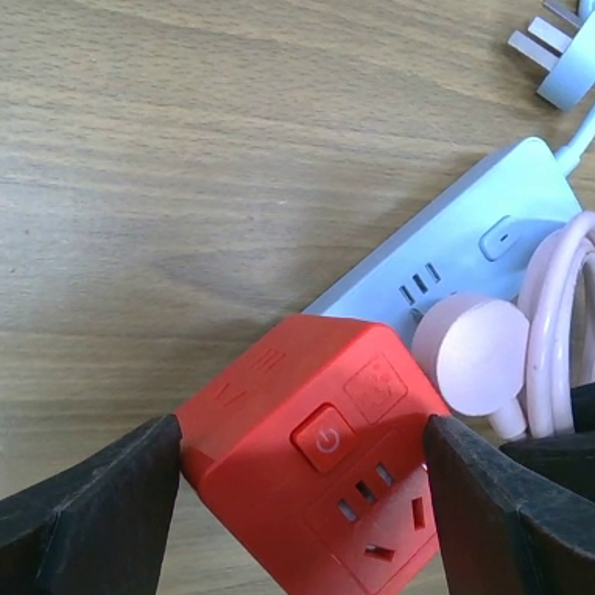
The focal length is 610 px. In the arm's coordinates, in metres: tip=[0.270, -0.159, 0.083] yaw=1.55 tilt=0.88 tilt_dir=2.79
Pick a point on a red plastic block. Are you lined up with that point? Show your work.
Red plastic block: at (302, 436)
Going straight down, the gripper lands at: (302, 427)
Gap right in the image ≈ -0.005 m
Gap up in the image ≈ 0.000 m
Image right, in the arm's axes = (cos(yaw), sin(yaw)) = (cos(1.55), sin(1.55)) = (0.021, 1.000)
Image up, in the arm's axes = (-sin(yaw), cos(yaw)) = (-1.000, 0.021)
Move = gap right × image right + gap up × image up = -0.005 × (0.021, 1.000) + 0.000 × (-1.000, 0.021) = (0.000, -0.005) m
Goal = tip + move = (0.270, -0.159) + (0.000, -0.005) = (0.270, -0.164) m
Distance to move = √(0.000² + (-0.005)²) = 0.005 m
Lined up (within 0.02 m)? 0.005 < 0.02, so yes
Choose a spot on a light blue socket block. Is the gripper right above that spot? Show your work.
Light blue socket block: at (472, 239)
Going straight down, the gripper lands at: (302, 427)
Gap right in the image ≈ 0.080 m
Gap up in the image ≈ 0.054 m
Image right, in the arm's axes = (cos(yaw), sin(yaw)) = (cos(1.55), sin(1.55)) = (0.021, 1.000)
Image up, in the arm's axes = (-sin(yaw), cos(yaw)) = (-1.000, 0.021)
Move = gap right × image right + gap up × image up = 0.080 × (0.021, 1.000) + 0.054 × (-1.000, 0.021) = (-0.052, 0.081) m
Goal = tip + move = (0.270, -0.159) + (-0.052, 0.081) = (0.218, -0.078) m
Distance to move = √((-0.052)² + 0.081²) = 0.096 m
Lined up (within 0.02 m)? 0.096 ≥ 0.02, so no
